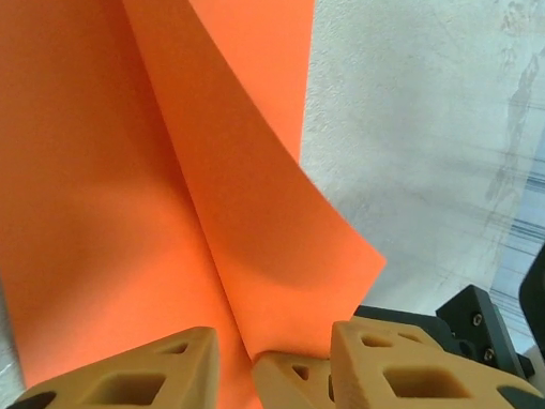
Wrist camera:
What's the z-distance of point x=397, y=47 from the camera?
Depth: 0.182 metres.
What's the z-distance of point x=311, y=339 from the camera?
Depth: 0.136 metres.
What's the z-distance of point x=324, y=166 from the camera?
Depth: 0.167 metres.
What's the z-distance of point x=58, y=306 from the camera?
Depth: 0.097 metres.
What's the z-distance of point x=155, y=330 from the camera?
Depth: 0.123 metres.
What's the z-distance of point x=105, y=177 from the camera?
Depth: 0.096 metres.
